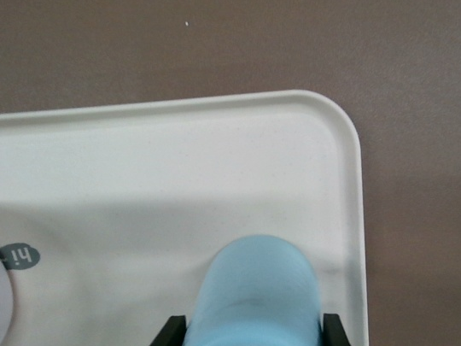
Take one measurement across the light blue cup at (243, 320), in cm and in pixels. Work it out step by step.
Real span: about 5.4 cm
Opposite edges: (191, 320), (319, 320)
Span in the image = 319 - 191 = 128 px
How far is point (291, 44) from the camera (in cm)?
17.9
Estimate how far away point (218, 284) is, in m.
0.152
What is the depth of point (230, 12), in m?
0.176
